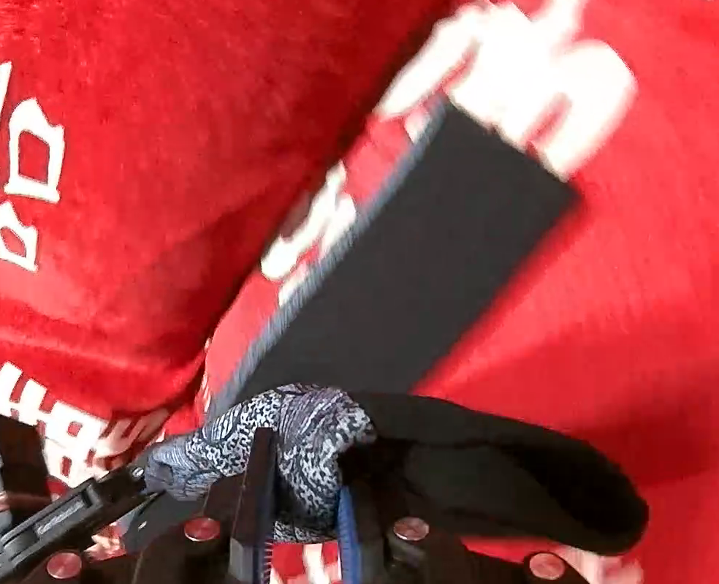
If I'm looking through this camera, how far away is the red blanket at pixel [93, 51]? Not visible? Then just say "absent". 25.4 centimeters
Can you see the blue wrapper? no
